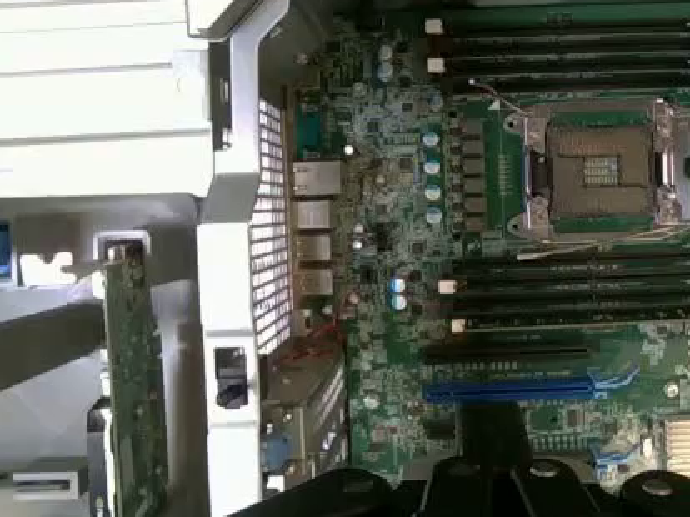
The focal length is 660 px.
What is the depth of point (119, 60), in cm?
37.9
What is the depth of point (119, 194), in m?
0.379
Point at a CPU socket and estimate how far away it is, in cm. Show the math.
Pixel: (600, 160)
Opposite edges: (524, 170), (683, 168)
Size in the image = √((683 − 524)² + (170 − 168)²) = 159 px
Actual size ≈ 8.4 cm
Depth = focal length × actual size / size in the image = 660 × 8.4 / 159 = 34.9 cm
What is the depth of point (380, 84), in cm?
35.6
